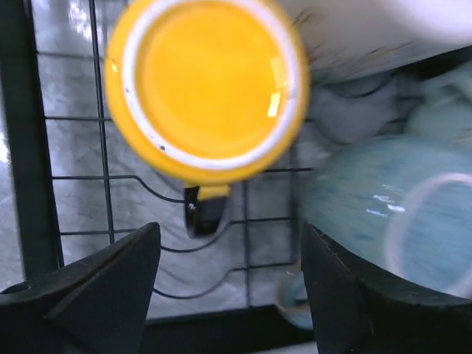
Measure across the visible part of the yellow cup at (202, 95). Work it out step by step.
True span: about 8.2 cm
Edge pixels: (130, 145), (297, 32)
Apparent span = sqrt((297 - 130)^2 + (145 - 32)^2) = 202 px
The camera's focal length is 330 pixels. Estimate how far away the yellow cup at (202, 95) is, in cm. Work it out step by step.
Distance from the camera = focal length * true span / apparent span = 330 * 8.2 / 202 = 13.4 cm
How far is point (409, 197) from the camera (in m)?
0.158
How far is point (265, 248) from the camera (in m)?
0.242
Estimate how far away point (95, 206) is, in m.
0.226
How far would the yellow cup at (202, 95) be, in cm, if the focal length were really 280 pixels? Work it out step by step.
Distance from the camera = focal length * true span / apparent span = 280 * 8.2 / 202 = 11.4 cm
